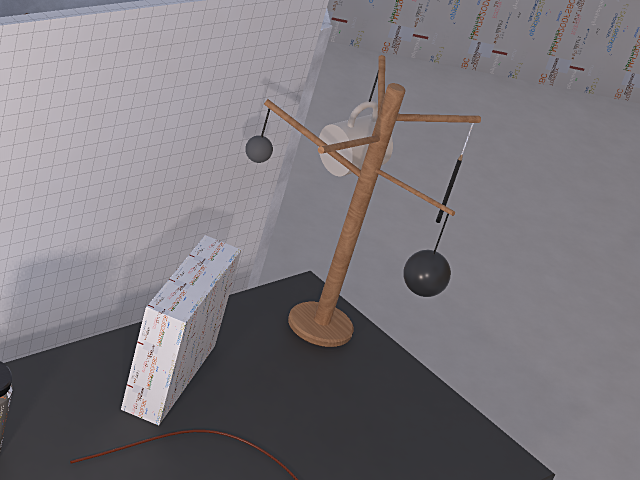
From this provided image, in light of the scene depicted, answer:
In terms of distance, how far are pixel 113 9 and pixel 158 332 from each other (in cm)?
43.5

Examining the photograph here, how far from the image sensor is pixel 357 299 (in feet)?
12.06

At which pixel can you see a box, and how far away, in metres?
[180, 329], 1.924 metres

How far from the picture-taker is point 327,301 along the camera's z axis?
225.5 centimetres

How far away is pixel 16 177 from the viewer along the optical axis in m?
2.04

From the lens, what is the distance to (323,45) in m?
2.96

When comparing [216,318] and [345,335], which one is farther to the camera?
[345,335]

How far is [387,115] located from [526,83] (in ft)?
9.97

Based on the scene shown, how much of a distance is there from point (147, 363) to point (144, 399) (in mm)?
58

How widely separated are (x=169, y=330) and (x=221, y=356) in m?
0.25

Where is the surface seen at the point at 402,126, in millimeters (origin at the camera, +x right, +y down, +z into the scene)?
(248, -342, 4535)

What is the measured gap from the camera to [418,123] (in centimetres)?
458.0

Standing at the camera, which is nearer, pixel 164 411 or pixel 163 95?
pixel 164 411

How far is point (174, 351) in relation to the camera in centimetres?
194.3

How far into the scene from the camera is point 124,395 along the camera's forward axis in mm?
2000

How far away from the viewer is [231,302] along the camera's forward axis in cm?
229.0

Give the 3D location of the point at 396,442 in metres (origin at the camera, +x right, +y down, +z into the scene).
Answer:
(0.107, 0.283, 2.108)

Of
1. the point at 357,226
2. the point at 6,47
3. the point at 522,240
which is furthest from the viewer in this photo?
the point at 522,240
